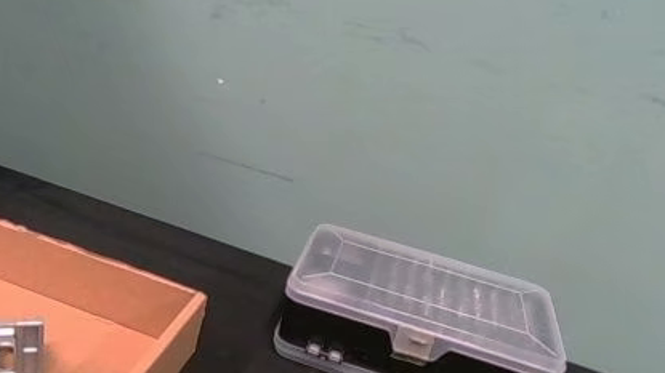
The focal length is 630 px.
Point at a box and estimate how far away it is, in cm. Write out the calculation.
Location: (454, 336)
Opposite edges: (287, 281), (563, 371)
Apparent size = sqrt((563 - 287)^2 + (371 - 281)^2) = 290 px
Actual size ≈ 15.3 cm
Depth = focal length * actual size / apparent size = 630 * 15.3 / 290 = 33.2 cm
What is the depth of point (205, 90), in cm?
71.8
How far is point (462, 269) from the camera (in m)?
0.400
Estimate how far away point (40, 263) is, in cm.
36.9
